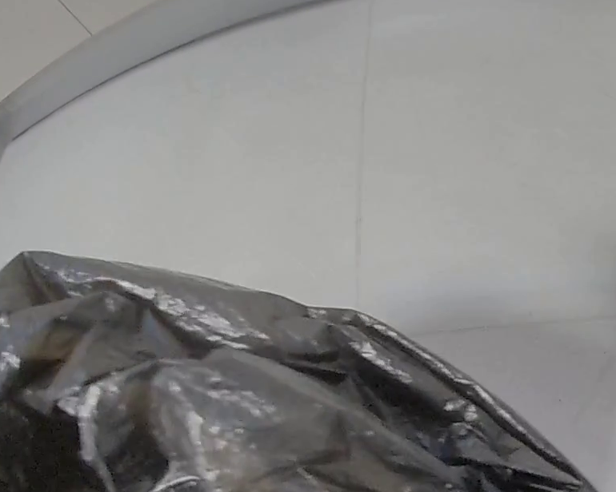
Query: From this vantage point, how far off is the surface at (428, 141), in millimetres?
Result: 386 mm
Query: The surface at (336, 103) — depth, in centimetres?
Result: 45.6 cm
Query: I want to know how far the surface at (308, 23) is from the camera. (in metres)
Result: 0.550 m
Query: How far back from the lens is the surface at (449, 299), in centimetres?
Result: 31.2 cm
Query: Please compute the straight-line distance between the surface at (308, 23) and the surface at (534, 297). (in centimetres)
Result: 46.1 cm
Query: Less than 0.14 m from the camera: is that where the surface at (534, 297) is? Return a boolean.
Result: false
